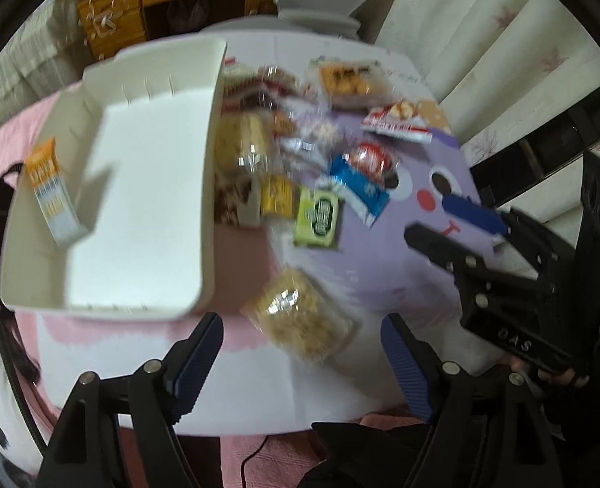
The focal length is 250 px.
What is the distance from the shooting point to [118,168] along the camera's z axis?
250 mm

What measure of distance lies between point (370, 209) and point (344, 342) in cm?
14.9

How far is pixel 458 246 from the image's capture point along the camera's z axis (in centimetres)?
12.5

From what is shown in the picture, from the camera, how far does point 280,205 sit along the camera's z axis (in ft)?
0.817

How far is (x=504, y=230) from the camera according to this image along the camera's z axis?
0.477ft

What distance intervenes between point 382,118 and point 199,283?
0.297 metres

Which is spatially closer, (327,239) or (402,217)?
(327,239)

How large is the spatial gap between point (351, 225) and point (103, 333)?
0.311 m

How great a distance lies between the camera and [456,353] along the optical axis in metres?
0.262

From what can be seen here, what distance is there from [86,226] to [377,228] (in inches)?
14.12

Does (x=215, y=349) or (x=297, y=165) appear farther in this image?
(x=297, y=165)

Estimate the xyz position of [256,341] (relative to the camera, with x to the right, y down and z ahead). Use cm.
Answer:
(-4.3, 9.5, 23.1)

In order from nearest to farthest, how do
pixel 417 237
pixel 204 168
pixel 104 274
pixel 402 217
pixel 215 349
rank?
1. pixel 215 349
2. pixel 417 237
3. pixel 204 168
4. pixel 104 274
5. pixel 402 217

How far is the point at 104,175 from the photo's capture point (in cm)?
24.4

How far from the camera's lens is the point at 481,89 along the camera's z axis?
0.919 ft

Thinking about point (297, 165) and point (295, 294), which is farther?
point (297, 165)

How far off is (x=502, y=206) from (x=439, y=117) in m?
0.205

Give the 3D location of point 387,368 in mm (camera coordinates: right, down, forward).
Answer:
(99, 139, 244)

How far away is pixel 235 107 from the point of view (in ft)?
0.958

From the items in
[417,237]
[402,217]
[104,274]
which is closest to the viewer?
[417,237]

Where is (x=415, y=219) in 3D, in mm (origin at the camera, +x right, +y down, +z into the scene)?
(149, -32, 299)

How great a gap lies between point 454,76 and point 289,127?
386 millimetres

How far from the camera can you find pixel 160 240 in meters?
0.237
